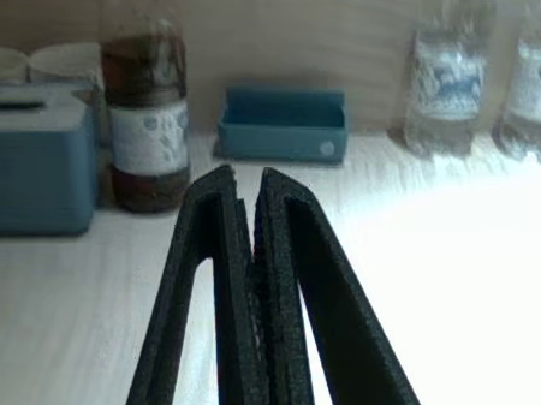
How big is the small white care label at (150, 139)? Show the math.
Actual size ≈ 5.8 cm
Endpoints: (111, 142), (185, 137)
Size in pixels = √((185 − 111)² + (142 − 137)²) = 74 px
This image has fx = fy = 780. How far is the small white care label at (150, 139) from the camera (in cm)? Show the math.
Depth = focal length × actual size / size in pixels = 780 × 5.8 / 74 = 61.1 cm
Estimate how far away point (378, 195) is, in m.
0.66
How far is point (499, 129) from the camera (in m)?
0.74
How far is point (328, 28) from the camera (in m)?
0.73
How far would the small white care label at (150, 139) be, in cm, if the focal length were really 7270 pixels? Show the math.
Depth = focal length × actual size / size in pixels = 7270 × 5.8 / 74 = 569.8 cm
